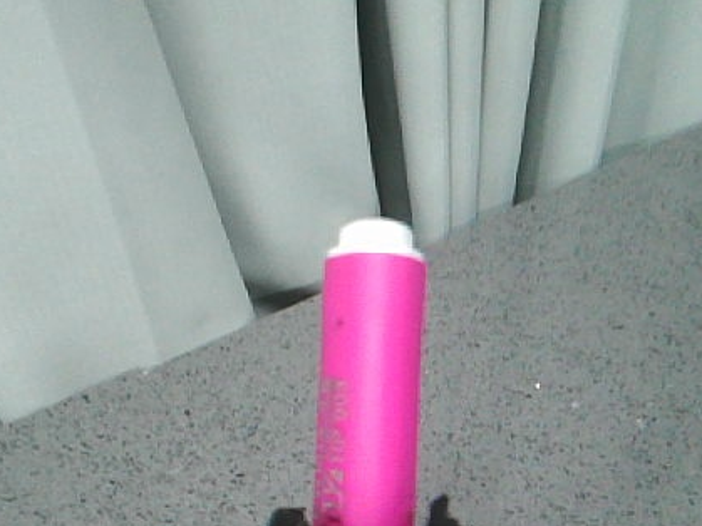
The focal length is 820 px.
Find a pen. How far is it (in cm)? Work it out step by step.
Location: (372, 422)
Edges: (315, 495), (414, 500)
Size in the image = √((414 − 315)² + (500 − 495)²) = 99 px
Real size ≈ 1.2 cm
Depth = focal length × real size / size in the image = 820 × 1.2 / 99 = 9.9 cm
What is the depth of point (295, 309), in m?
0.416
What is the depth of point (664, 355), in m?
0.388
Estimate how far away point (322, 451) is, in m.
0.104
